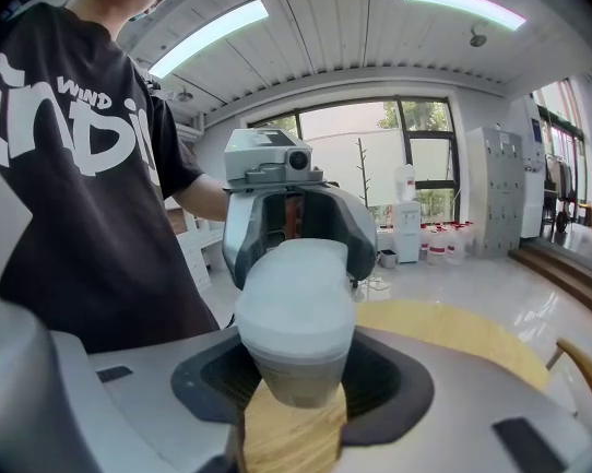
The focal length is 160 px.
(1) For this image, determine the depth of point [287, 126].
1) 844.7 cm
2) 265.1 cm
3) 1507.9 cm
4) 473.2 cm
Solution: 2
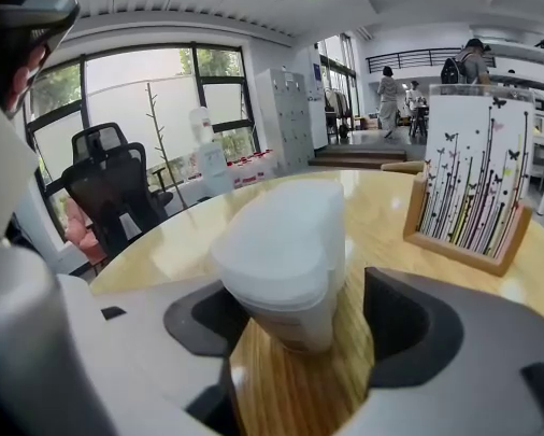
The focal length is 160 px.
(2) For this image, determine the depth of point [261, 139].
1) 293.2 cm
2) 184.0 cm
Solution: 1
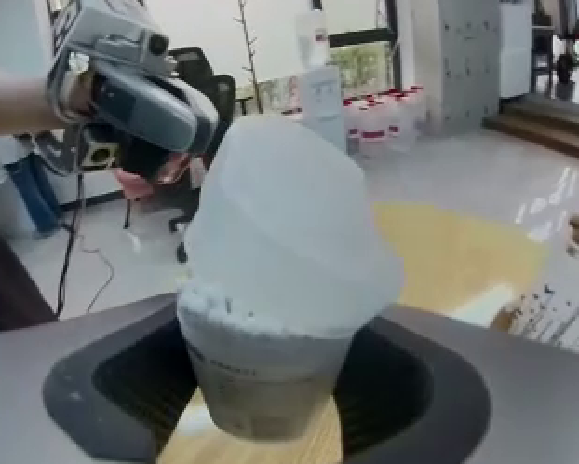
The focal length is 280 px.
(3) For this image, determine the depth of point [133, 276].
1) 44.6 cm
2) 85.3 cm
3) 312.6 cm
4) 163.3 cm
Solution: 4
